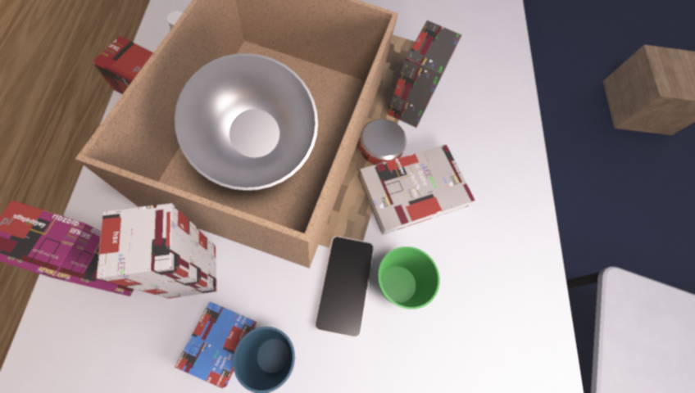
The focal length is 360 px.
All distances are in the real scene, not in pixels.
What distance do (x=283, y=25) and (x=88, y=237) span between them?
1.571 ft

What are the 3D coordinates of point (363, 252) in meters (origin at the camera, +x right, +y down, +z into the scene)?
(0.026, 0.092, 0.585)

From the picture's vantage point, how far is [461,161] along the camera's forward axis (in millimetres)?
676

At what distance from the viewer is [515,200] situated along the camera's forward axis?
656 millimetres

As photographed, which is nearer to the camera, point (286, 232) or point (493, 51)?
point (286, 232)

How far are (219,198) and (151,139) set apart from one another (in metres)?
0.136

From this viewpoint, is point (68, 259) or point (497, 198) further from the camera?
point (497, 198)

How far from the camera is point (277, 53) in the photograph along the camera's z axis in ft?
2.393

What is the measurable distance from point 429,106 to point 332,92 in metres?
0.198

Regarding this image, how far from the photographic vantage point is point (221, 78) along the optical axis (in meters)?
0.507

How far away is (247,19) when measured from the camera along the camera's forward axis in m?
0.679

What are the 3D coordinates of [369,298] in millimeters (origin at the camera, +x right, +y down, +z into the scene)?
(35, 162, 567)

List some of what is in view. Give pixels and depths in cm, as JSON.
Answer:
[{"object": "phone", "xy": [345, 287], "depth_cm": 56.1}, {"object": "box", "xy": [422, 72], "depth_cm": 56.9}, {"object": "book", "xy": [415, 188], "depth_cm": 61.4}, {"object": "can", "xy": [382, 141], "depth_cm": 63.6}]

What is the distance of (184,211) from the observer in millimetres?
497

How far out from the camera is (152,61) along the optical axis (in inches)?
19.43

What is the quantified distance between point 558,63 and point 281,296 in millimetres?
2051

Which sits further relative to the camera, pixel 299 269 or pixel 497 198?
pixel 497 198

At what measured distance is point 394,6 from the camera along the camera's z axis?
81.4cm
